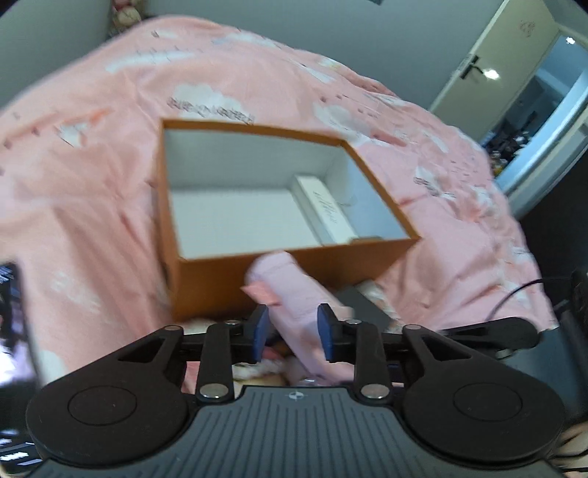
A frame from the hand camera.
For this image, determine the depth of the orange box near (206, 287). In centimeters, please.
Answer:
21.5 centimeters from the camera.
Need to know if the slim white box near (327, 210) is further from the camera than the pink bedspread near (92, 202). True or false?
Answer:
true
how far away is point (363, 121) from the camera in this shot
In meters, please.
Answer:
About 0.685 meters from the camera.
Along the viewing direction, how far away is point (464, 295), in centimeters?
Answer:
Its depth is about 34.9 centimeters.
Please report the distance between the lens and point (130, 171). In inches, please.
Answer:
Depth: 13.2 inches.
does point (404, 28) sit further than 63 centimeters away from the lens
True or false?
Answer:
true
